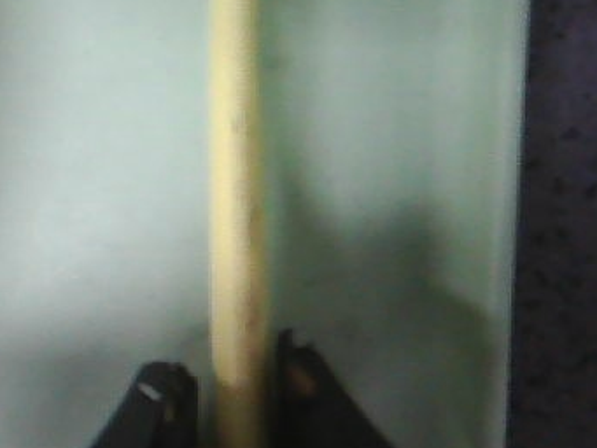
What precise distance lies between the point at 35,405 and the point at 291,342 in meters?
0.043

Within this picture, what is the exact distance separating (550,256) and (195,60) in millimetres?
61

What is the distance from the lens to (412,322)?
0.132 metres

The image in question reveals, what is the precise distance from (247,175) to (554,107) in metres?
0.047

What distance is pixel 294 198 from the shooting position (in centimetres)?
12.9

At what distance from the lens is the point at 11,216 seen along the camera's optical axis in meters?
0.128

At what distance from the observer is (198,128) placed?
0.127 meters

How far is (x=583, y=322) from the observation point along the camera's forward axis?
0.135 metres

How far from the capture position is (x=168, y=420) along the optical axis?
0.309ft

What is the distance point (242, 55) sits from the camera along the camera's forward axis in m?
0.119

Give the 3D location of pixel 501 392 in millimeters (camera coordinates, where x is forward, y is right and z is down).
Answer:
(133, 30, 25)

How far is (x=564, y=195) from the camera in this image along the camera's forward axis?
5.23 inches

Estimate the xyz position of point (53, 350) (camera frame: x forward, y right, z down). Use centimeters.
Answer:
(13.1, -3.8, 2.0)

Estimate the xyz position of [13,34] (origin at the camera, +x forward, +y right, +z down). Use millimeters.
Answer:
(125, -43, -28)

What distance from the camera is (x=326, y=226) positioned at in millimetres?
130

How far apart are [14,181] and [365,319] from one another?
0.187 feet
